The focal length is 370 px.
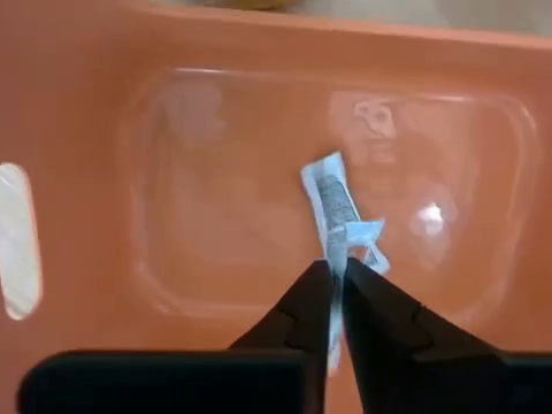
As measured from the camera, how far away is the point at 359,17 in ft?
0.464

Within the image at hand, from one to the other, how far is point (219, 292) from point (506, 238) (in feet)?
0.449

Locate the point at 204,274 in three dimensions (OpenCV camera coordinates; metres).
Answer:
(-0.033, 0.031, 0.175)

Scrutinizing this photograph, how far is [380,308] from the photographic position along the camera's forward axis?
7.1 centimetres

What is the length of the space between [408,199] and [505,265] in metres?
0.059

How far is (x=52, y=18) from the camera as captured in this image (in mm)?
107

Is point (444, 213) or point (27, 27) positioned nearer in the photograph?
point (27, 27)

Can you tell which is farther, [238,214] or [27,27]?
[238,214]

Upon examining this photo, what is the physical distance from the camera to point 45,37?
109 millimetres

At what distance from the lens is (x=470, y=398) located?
0.039 m

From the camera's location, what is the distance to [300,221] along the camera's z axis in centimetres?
16.7

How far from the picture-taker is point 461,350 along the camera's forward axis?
55 mm

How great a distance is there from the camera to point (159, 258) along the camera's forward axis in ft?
0.565

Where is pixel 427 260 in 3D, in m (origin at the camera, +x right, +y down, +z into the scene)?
(0.072, 0.025, 0.173)

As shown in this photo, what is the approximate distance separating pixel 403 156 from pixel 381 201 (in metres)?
0.022

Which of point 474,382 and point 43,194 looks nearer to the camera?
point 474,382

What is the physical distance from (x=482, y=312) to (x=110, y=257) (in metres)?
0.177

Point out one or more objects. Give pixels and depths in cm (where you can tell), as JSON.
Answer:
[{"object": "small white packet", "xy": [340, 213]}, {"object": "orange tray", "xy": [67, 128], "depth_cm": 13.3}]
